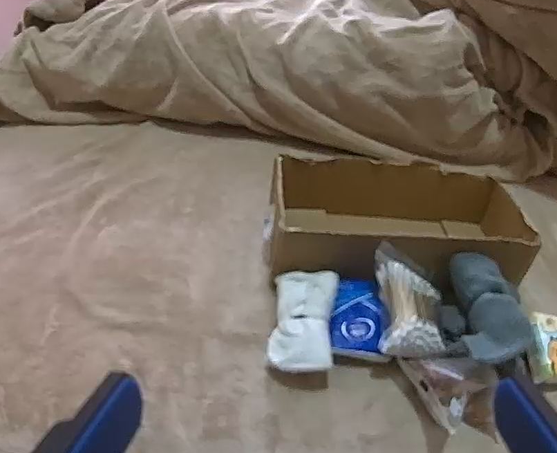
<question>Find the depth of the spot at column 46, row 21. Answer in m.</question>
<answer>0.615</answer>
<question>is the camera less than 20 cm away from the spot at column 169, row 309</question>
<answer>nope</answer>
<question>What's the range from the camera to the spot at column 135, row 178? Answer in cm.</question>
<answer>50.6</answer>
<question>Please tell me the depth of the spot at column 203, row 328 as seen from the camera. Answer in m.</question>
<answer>0.337</answer>
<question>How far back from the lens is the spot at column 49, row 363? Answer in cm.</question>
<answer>29.7</answer>
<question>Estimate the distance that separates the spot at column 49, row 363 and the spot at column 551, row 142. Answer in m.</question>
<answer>0.737</answer>
